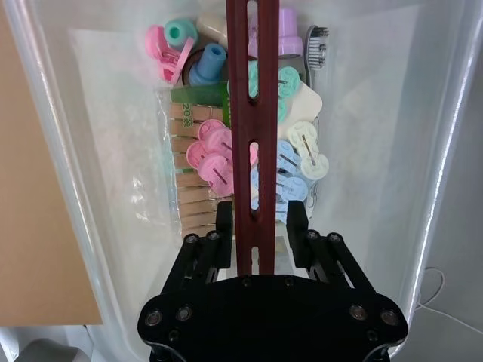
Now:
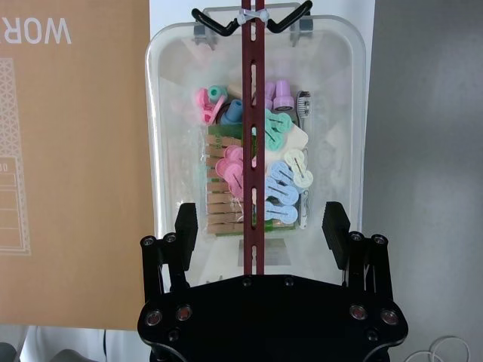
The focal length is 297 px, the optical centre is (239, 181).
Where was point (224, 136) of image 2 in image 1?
[197, 105]
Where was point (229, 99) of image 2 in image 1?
[200, 43]
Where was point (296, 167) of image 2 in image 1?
[304, 148]
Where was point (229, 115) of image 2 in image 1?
[203, 69]
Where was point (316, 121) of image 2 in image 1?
[334, 76]
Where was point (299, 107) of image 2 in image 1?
[310, 53]
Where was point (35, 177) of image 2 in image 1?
out of view
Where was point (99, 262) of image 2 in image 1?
[49, 258]
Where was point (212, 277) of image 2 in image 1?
hidden
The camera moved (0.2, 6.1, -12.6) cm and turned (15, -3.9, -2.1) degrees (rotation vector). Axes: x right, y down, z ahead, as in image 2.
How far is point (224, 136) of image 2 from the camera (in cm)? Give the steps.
In image 1: (197, 105)
Lens distortion: small
Without the rotation = (197, 105) rotated by (-15, 3.9, 2.1) degrees = (220, 184)
Shift in y = 184 − 136 = 48 px
Pixels from centre = 184 − 181 = 3 px
Depth = (focal length × move down − pixels from centre × move ahead) ÷ shift = (297 × 6.1 − 3 × (-12.6)) ÷ 48 = (1811.7 − (-37.8)) ÷ 48 = 1849.5 ÷ 48 = 38.5 cm
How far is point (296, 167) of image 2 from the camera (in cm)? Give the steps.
In image 1: (304, 148)
Lens distortion: small
Without the rotation = (304, 148) rotated by (-15, 3.9, 2.1) degrees = (326, 229)
Shift in y = 229 − 167 = 62 px
Pixels from centre = 229 − 181 = 48 px
Depth = (focal length × move down − pixels from centre × move ahead) ÷ shift = (297 × 6.1 − 48 × (-12.6)) ÷ 62 = (1811.7 − (-604.8)) ÷ 62 = 2416.5 ÷ 62 = 39.0 cm
